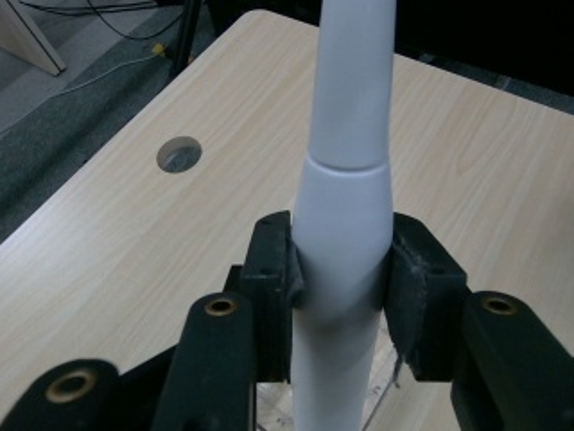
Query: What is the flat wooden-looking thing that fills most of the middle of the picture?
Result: A table top
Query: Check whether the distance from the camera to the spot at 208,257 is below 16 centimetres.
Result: No.
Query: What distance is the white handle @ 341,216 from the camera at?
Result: 8.2 centimetres.
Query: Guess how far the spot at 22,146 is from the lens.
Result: 133.8 centimetres.
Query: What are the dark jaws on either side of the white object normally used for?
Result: Gripping and holding things
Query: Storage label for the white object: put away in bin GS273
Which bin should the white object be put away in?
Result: Bin GS273
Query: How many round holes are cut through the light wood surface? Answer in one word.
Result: One
